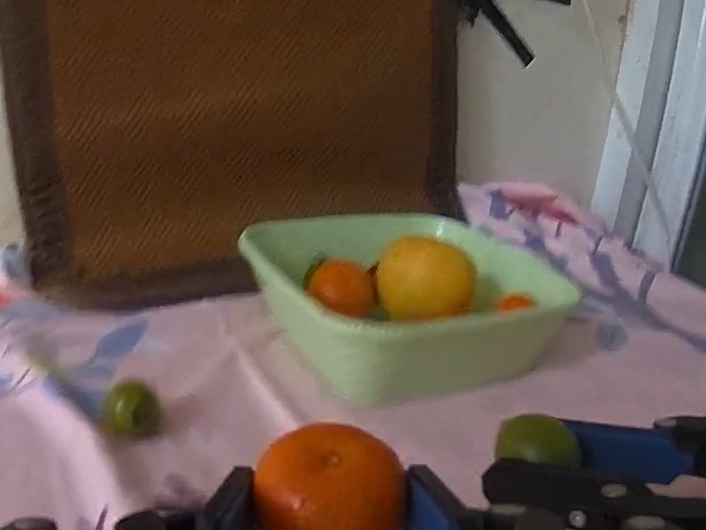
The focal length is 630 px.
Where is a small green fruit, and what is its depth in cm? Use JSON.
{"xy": [129, 404], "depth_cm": 27.5}
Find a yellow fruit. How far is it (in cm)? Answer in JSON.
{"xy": [425, 278], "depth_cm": 36.6}
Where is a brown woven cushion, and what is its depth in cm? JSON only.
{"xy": [228, 48], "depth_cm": 44.6}
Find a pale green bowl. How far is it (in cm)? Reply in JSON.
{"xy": [369, 361], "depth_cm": 30.5}
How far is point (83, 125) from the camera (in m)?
0.43
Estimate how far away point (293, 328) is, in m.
0.35
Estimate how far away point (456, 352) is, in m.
0.32
